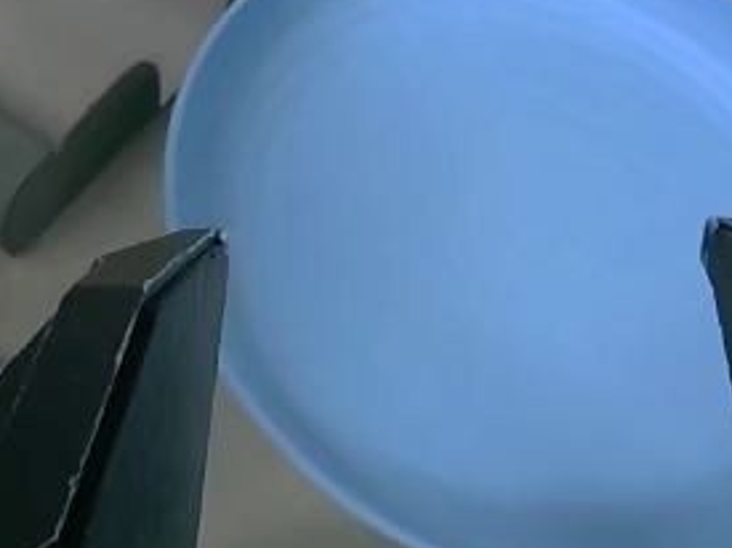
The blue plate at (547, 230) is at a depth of 26.9cm.
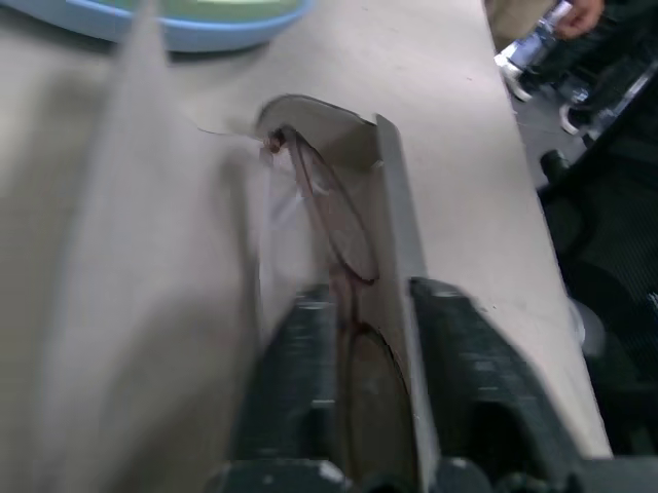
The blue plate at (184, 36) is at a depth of 15.4cm.
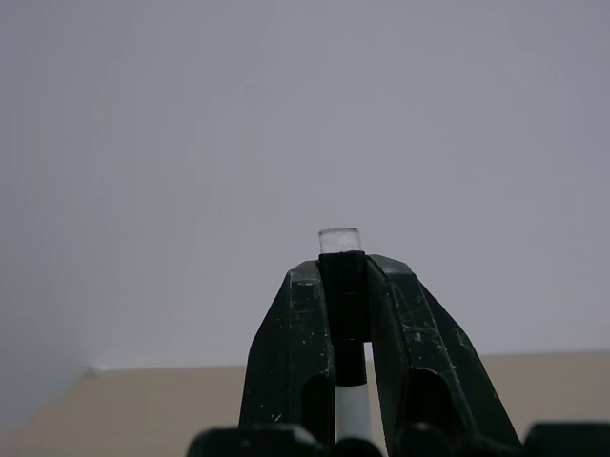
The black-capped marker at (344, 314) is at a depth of 9.1cm.
